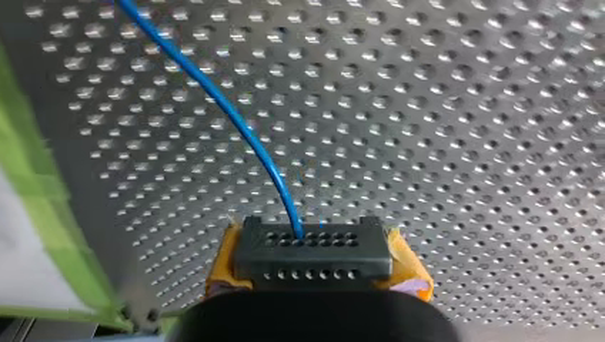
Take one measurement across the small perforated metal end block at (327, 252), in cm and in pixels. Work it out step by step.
True size ≈ 4.0 cm
Edges: (236, 252), (388, 252)
Size in the image = 388 − 236 = 152 px
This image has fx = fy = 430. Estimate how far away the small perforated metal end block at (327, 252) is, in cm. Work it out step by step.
Distance from the camera = focal length × true size ÷ size in the image = 430 × 4.0 ÷ 152 = 11.3 cm
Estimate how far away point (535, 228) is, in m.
0.320
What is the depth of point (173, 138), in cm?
28.4
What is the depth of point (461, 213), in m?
0.314
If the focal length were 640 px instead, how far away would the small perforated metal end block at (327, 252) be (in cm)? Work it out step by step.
Distance from the camera = focal length × true size ÷ size in the image = 640 × 4.0 ÷ 152 = 16.8 cm
